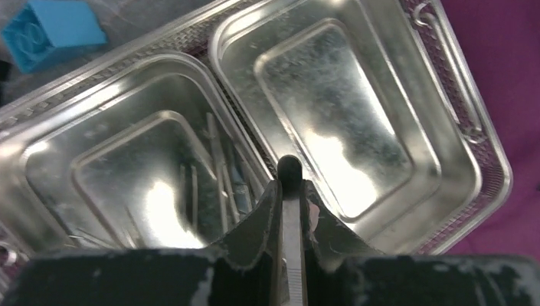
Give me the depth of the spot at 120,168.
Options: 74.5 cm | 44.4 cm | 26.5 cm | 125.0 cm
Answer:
26.5 cm
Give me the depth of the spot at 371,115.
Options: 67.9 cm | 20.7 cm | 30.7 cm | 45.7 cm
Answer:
30.7 cm
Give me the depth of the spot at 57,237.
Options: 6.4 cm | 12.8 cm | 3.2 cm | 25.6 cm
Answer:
25.6 cm
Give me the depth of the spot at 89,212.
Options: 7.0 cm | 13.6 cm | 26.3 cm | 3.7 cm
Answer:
26.3 cm
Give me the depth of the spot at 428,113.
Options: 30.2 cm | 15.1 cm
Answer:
30.2 cm
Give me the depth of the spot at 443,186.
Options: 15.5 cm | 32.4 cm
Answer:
32.4 cm
